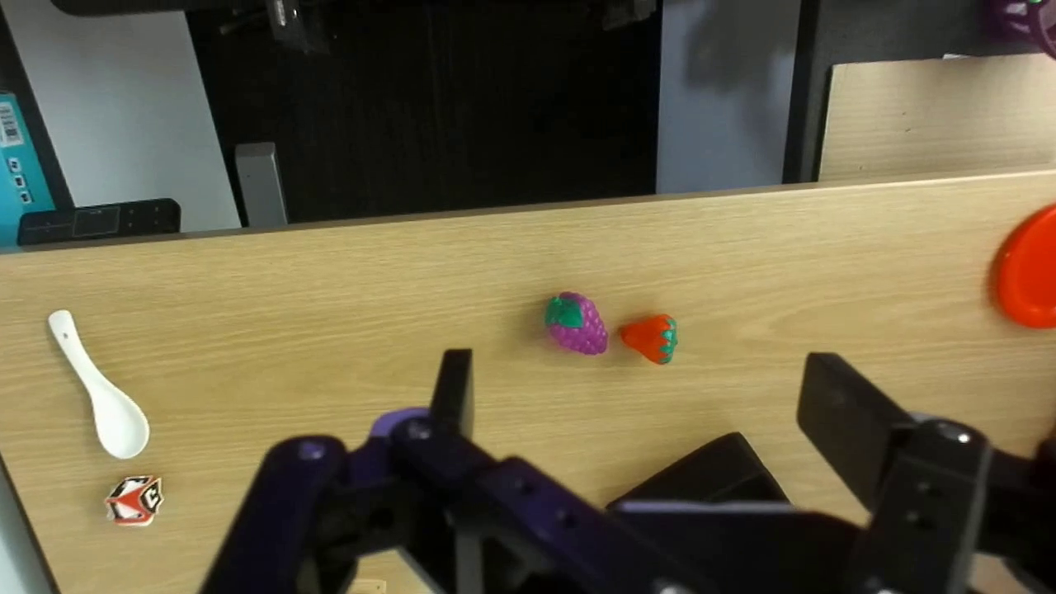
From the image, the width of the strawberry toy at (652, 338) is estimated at five centimetres.
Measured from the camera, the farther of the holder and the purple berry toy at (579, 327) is the holder.
